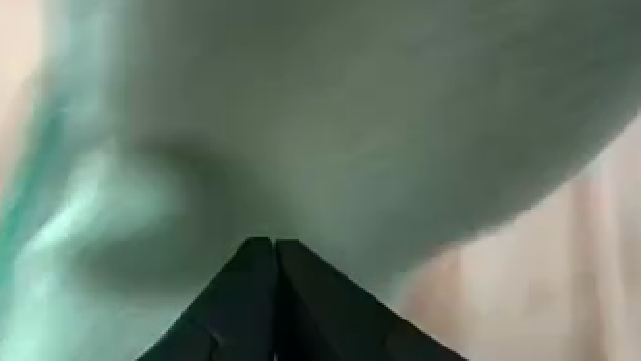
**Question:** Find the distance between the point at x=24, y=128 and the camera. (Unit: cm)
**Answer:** 15.8 cm.

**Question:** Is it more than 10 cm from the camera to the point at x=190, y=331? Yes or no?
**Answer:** no

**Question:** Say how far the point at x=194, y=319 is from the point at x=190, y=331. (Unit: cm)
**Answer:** 0.3 cm or so.

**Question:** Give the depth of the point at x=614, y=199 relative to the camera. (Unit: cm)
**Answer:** It's roughly 21.4 cm from the lens.

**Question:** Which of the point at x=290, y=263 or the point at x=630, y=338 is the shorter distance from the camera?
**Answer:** The point at x=290, y=263 is closer to the camera.

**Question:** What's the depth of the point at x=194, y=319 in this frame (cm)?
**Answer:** I'd say 7.2 cm.

